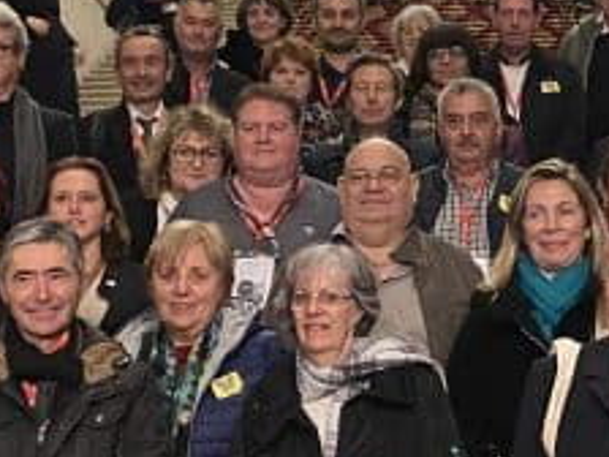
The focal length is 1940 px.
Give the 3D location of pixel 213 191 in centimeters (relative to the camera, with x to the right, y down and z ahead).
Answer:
(-28, -12, 612)

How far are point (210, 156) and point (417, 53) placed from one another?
133 cm

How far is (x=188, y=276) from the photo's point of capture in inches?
189

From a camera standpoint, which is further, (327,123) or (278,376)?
(327,123)

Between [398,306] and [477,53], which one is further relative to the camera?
[477,53]

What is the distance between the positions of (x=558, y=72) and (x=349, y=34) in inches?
40.2

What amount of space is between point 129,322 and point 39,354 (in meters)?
0.89

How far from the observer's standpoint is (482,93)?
6218 millimetres

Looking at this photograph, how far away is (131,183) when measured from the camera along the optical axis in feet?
25.4

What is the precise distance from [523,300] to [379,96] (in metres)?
2.35

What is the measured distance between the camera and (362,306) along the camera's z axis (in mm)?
4546

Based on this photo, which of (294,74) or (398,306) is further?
(294,74)

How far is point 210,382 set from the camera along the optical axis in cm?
471

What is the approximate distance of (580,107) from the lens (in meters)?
7.80

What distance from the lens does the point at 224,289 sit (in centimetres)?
488

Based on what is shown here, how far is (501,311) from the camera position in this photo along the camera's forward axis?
16.4 feet

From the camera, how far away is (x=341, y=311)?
448cm

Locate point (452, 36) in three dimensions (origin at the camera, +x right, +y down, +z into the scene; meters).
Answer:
(0.57, -0.74, 7.52)

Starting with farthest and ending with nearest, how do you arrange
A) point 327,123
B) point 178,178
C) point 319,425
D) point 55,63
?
point 55,63 > point 327,123 > point 178,178 > point 319,425

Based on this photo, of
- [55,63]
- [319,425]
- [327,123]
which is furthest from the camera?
[55,63]

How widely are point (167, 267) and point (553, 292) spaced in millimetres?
1002

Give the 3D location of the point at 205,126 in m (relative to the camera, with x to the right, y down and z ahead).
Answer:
(-0.34, -0.35, 6.64)

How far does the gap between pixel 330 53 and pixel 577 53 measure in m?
1.09
